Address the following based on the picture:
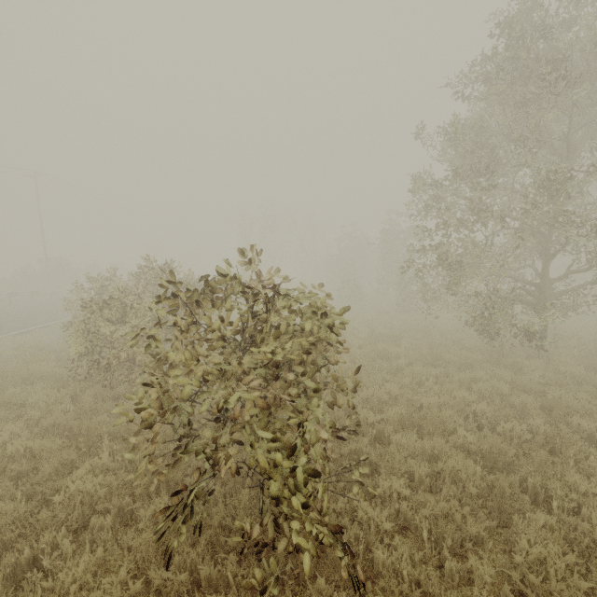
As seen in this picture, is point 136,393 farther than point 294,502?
Yes

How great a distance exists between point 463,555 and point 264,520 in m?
2.82

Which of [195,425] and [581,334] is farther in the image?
[581,334]

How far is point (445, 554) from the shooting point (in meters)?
3.79

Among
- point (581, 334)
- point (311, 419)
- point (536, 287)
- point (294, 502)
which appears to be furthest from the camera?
point (581, 334)

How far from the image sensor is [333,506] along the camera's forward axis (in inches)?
167

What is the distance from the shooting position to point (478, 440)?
6.16 meters

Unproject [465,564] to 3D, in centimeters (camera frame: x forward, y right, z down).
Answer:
(357, 199, 318)

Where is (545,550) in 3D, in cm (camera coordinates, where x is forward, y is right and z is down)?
(330, 273, 279)

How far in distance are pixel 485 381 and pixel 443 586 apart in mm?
6357

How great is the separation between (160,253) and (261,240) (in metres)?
31.5

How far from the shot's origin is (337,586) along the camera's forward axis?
3.55 meters

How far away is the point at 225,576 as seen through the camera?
3455 millimetres

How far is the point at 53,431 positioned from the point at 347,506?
19.2ft

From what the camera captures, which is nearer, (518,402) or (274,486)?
(274,486)

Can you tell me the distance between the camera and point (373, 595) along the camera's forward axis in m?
3.45

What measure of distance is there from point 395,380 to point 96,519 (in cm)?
723

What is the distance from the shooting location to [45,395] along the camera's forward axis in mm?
7164

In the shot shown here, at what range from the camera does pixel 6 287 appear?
94.1ft

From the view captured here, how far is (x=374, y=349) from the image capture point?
39.7 feet

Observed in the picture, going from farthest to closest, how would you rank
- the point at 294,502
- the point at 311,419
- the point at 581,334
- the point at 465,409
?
the point at 581,334 > the point at 465,409 > the point at 311,419 > the point at 294,502

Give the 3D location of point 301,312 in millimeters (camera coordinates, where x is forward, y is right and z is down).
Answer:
(3980, 44, 193)
